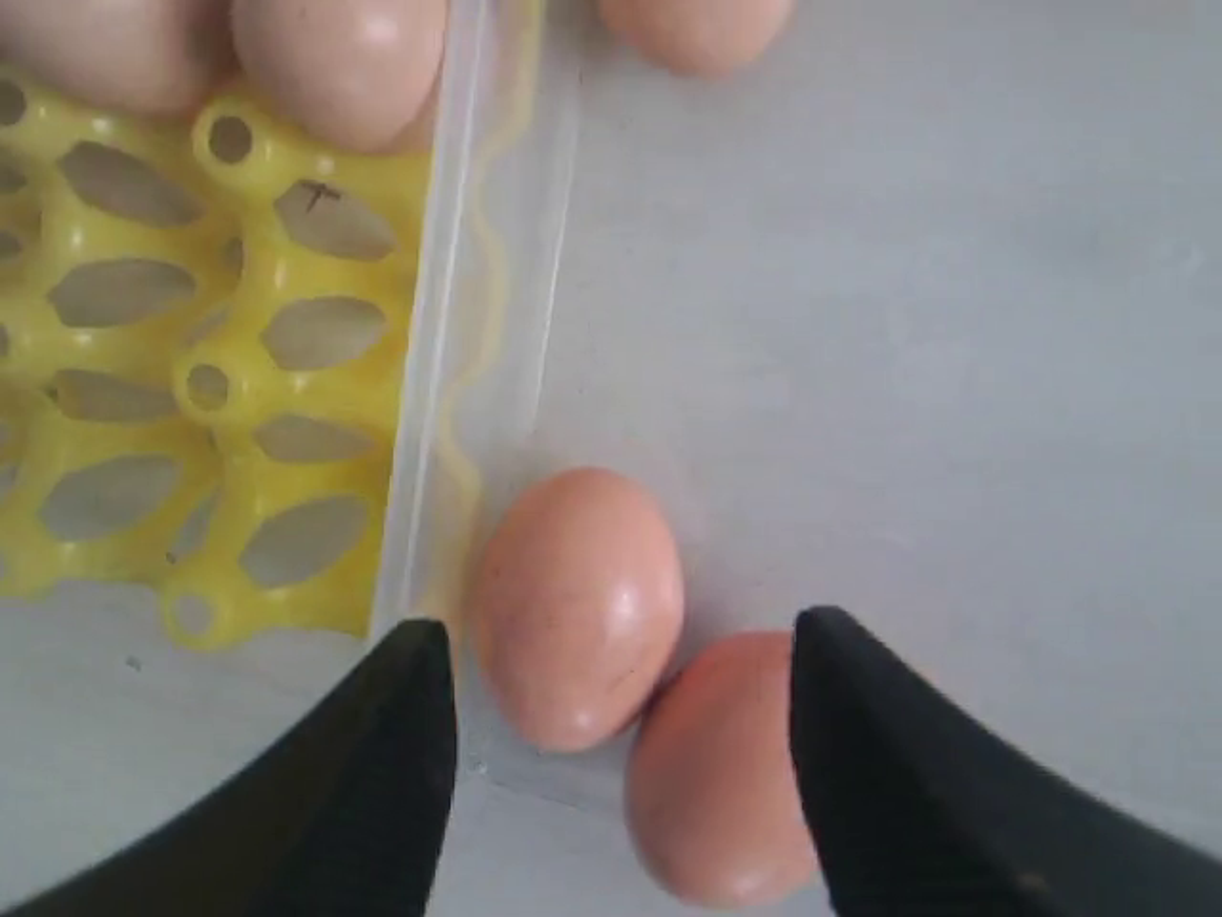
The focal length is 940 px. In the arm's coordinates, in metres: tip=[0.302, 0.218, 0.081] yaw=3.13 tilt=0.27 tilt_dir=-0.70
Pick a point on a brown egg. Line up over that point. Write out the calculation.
Brown egg: at (575, 610)
Where the gripper would land: (697, 490)
Gap right in the picture: about -0.018 m
Gap up in the picture: about -0.014 m
Picture right, in the arm's axes = (cos(yaw), sin(yaw)) = (cos(3.13), sin(3.13)) = (-1.000, 0.012)
Picture up, in the arm's axes = (-sin(yaw), cos(yaw)) = (-0.012, -1.000)
Move = gap right * picture right + gap up * picture up = -0.018 * (-1.000, 0.012) + (-0.014) * (-0.012, -1.000) = (0.018, 0.014) m
New position = tip + move = (0.302, 0.218) + (0.018, 0.014) = (0.320, 0.232) m
Length of the move = sqrt(0.018^2 + 0.014^2) = 0.023 m
Already lined up (within 0.02 m)? 0.023 >= 0.02, so no
